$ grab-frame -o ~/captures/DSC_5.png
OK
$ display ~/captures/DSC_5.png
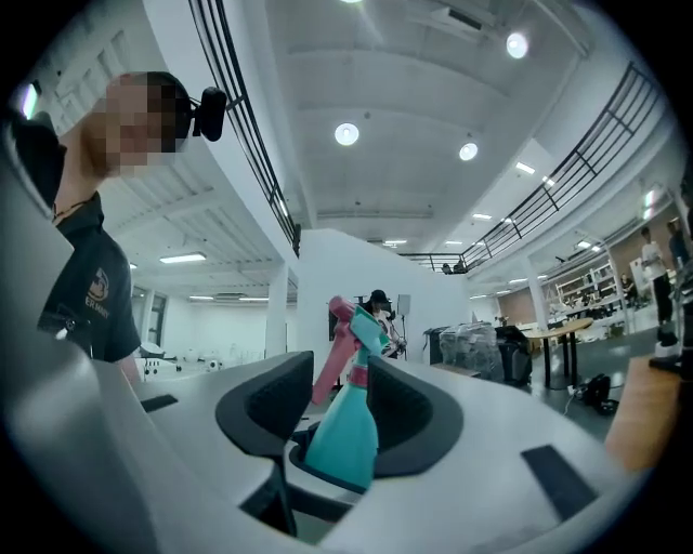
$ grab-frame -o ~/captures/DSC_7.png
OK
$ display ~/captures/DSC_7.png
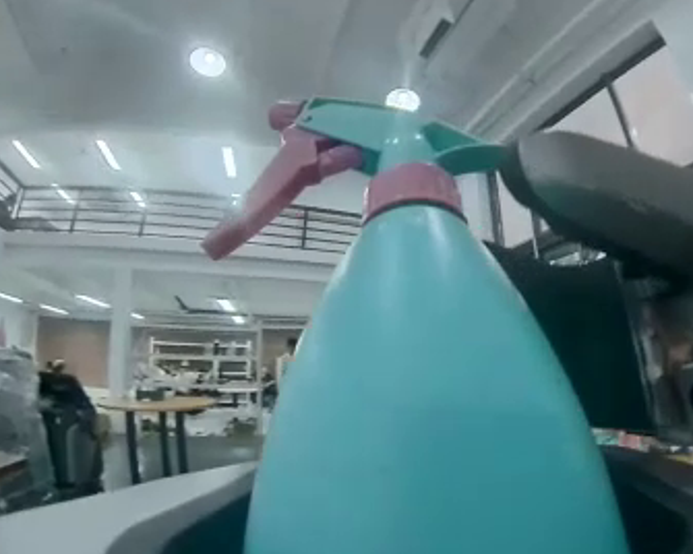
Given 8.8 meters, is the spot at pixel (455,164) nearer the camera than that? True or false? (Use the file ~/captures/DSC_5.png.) true
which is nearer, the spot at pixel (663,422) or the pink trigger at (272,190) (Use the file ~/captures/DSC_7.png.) spot at pixel (663,422)
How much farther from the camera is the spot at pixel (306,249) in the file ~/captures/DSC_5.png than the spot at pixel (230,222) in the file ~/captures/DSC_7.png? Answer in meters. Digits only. 3.30
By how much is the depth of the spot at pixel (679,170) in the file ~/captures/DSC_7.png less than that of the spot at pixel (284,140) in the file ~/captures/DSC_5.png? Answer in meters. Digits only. 3.01
